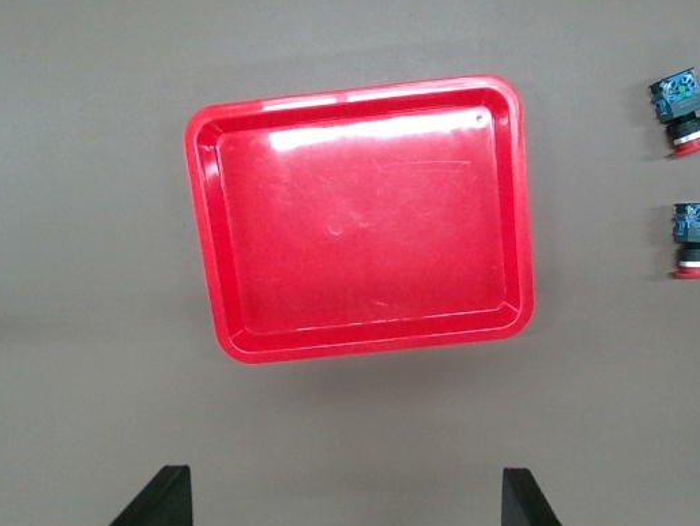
How far is the red tray at x=203, y=220 to the spot at pixel x=328, y=265 in centimetres? Digits only.
13.5
i need the depth for the spot at pixel x=437, y=12
Measure in centimetres. Digits only.
52.2
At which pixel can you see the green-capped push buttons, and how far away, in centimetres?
Green-capped push buttons not found.
